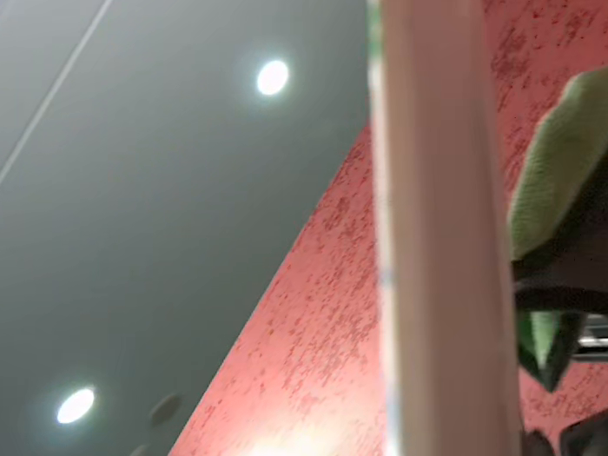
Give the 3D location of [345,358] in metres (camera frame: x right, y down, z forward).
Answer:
(0.064, 0.161, 0.843)

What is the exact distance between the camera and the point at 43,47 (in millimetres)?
1767

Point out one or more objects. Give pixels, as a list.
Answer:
- plate [439,168]
- cloth [571,141]

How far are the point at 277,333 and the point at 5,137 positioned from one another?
1253mm

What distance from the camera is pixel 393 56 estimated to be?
0.06m

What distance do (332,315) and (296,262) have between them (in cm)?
9.1

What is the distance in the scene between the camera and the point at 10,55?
5.675ft

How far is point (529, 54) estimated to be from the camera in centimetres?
73.0

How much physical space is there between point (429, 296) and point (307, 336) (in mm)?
832

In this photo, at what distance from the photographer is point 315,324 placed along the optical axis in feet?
2.86

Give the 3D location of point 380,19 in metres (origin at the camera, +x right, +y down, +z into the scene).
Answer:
(0.007, -0.019, 0.056)

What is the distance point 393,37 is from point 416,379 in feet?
0.10

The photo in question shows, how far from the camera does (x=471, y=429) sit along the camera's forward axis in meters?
0.06

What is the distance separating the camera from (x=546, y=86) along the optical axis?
71.4cm

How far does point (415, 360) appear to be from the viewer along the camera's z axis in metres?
0.05
